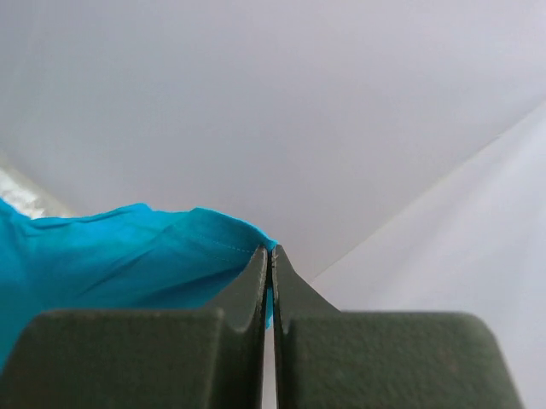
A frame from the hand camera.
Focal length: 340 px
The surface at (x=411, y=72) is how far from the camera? 61.2 centimeters
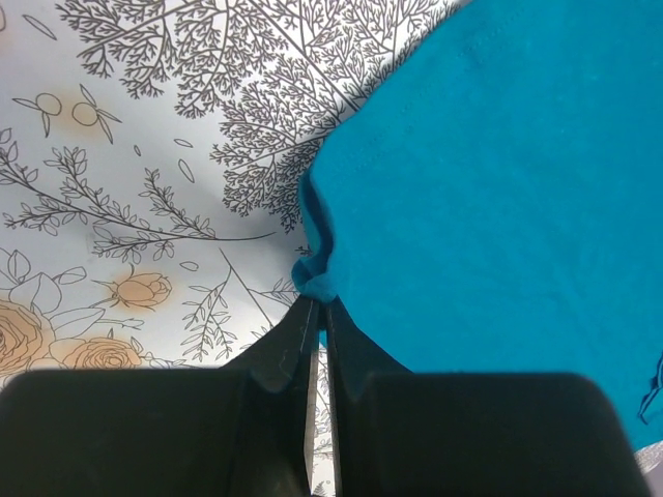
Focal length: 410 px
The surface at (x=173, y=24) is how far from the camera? 11.4 centimeters
